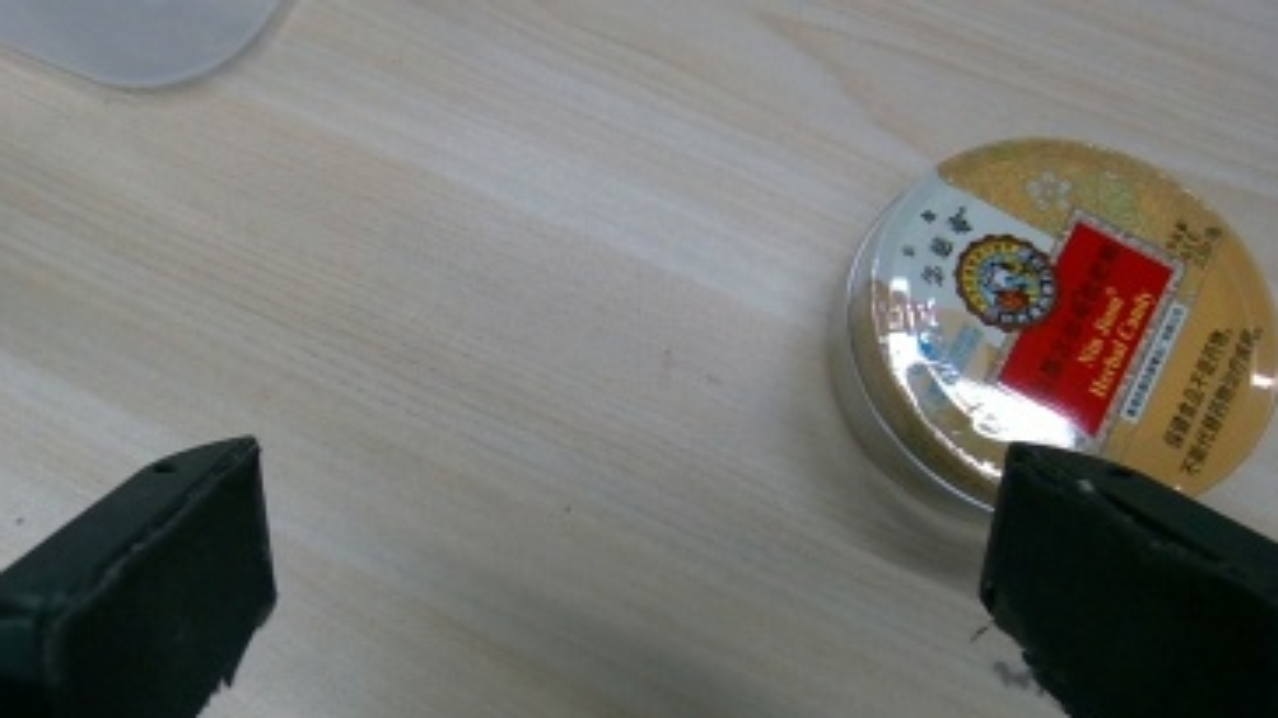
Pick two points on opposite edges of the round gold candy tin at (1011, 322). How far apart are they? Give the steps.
Actual size ~ 7.1 cm
Edge pixels: (846, 334), (1272, 305)
Apparent size = sqrt((1272 - 846)**2 + (334 - 305)**2) = 427 px
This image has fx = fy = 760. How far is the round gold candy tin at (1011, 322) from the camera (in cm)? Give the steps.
Depth = focal length * actual size / apparent size = 760 * 7.1 / 427 = 12.6 cm
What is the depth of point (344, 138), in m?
0.17
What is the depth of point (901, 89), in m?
0.17
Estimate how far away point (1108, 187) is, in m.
0.14
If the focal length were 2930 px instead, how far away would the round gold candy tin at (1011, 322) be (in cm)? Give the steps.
Depth = focal length * actual size / apparent size = 2930 * 7.1 / 427 = 48.7 cm
